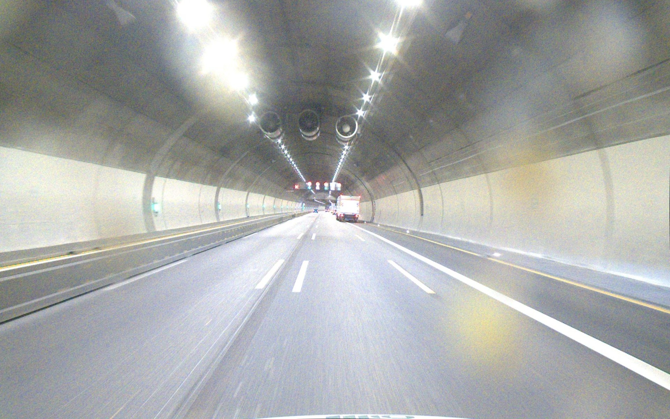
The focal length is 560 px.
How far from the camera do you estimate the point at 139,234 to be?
2764 centimetres

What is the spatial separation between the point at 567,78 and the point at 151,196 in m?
23.9

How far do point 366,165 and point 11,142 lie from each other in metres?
46.1

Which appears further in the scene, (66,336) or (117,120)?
(117,120)

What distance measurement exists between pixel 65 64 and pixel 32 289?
35.2 feet

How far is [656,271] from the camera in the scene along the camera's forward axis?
12054 millimetres

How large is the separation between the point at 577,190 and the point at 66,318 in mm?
13626

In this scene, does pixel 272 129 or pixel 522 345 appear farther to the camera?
pixel 272 129

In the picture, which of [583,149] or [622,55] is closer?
[622,55]

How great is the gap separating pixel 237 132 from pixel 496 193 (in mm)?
22432

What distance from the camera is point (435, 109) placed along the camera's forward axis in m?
25.3

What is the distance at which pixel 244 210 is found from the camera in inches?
2703

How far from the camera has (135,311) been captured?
8143 mm

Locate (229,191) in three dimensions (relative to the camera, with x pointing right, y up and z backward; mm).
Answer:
(-11106, 1409, -56515)

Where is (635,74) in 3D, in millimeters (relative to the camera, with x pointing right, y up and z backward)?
(6082, 2584, -11607)

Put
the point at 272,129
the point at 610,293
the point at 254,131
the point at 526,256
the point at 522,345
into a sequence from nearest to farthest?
the point at 522,345 → the point at 610,293 → the point at 526,256 → the point at 272,129 → the point at 254,131

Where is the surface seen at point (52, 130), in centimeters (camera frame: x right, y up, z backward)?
(-952, 237, -1867)

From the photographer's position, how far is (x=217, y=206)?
51.2 metres

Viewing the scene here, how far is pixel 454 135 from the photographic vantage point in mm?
25853

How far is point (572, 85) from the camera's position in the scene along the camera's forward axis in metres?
14.1

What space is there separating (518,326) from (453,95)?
15.6 m

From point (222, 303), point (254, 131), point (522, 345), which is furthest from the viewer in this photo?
point (254, 131)

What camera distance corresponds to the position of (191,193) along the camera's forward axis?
4077 cm
